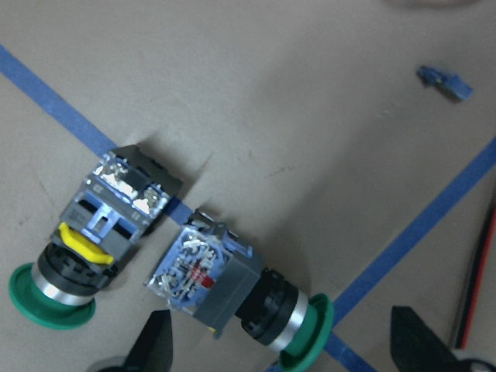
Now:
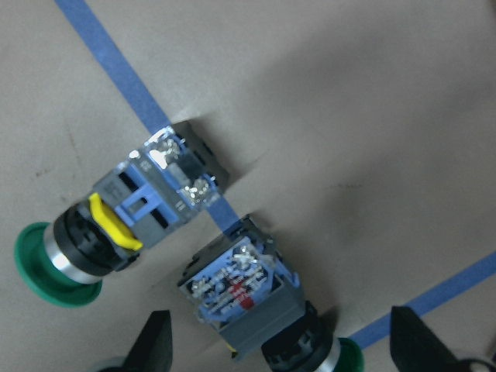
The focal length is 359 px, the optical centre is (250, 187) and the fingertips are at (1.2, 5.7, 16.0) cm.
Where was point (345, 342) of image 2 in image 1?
[317, 298]
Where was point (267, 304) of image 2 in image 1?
[224, 278]
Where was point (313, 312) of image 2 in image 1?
[277, 277]
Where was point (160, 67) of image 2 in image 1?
[101, 105]
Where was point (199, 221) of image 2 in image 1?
[167, 229]
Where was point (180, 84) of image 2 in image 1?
[121, 115]
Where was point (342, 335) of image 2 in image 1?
[317, 296]
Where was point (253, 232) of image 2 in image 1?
[200, 221]
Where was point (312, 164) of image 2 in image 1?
[254, 157]
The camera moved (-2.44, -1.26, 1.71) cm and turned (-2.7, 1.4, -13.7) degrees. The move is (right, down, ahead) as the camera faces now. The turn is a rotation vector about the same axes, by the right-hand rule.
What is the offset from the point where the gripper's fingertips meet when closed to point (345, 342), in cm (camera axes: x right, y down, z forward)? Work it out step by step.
Same point in image 1: (317, 298)
Lens distortion: small
With the camera's turn undone = (317, 298) rotated by (2.7, -1.4, 13.7) degrees = (282, 291)
Parallax in x = 282 − 345 = -63 px
Pixels from centre = 282 − 250 = 32 px
Depth = (focal length × move right − pixels from centre × move ahead) ÷ parallax = (359 × (-2.44) − 32 × 1.71) ÷ (-63) = (-875.96 − 54.72) ÷ (-63) = -930.68 ÷ (-63) = 14.8 cm
Right of the camera = (x − centre x) × depth ÷ focal length = (345 − 250) × 14.8 ÷ 359 = 3.9 cm
Down from the camera = (y − centre y) × depth ÷ focal length = (342 − 187) × 14.8 ÷ 359 = 6.4 cm
Offset = (right, down, depth) − fingertips = (3.9, 6.4, 14.8) − (1.2, 5.7, 16.0) = (2.7, 0.7, -1.2) cm
Would closing now pinch that exact spot? maybe
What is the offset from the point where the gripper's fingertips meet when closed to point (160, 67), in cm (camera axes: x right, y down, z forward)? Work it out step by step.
Same point in image 1: (101, 105)
Lens distortion: small
With the camera's turn undone = (101, 105) rotated by (2.7, -1.4, 13.7) degrees = (115, 51)
Parallax in x = 115 − 160 = -45 px
Pixels from centre = 115 − 250 = -135 px
Depth = (focal length × move right − pixels from centre × move ahead) ÷ parallax = (359 × (-2.44) − (-135) × 1.71) ÷ (-45) = (-875.96 − (-230.85)) ÷ (-45) = -645.11 ÷ (-45) = 14.3 cm
Right of the camera = (x − centre x) × depth ÷ focal length = (160 − 250) × 14.3 ÷ 359 = -3.6 cm
Down from the camera = (y − centre y) × depth ÷ focal length = (67 − 187) × 14.3 ÷ 359 = -4.8 cm
Offset = (right, down, depth) − fingertips = (-3.6, -4.8, 14.3) − (1.2, 5.7, 16.0) = (-4.8, -10.5, -1.7) cm
Would closing now pinch that exact spot? no
